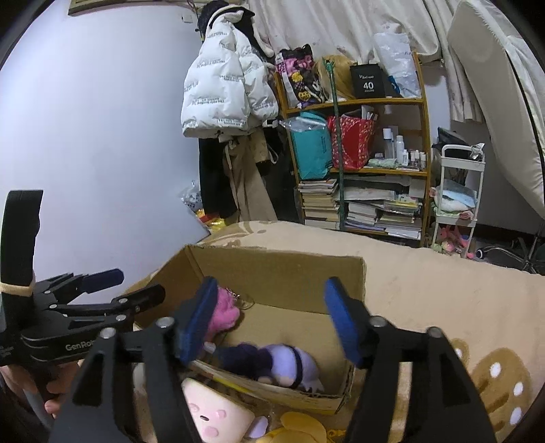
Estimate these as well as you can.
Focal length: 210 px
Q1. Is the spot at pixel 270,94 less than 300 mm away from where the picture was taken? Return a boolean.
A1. False

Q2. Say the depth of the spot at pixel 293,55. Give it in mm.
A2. I'd estimate 735 mm.

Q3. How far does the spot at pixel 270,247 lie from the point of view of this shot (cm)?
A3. Roughly 47.0 cm.

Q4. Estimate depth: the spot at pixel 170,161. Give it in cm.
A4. Roughly 110.9 cm from the viewpoint.

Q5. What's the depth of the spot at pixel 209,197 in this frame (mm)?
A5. It's roughly 1107 mm from the lens.

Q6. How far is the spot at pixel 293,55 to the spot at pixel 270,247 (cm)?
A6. roughly 88.6 cm

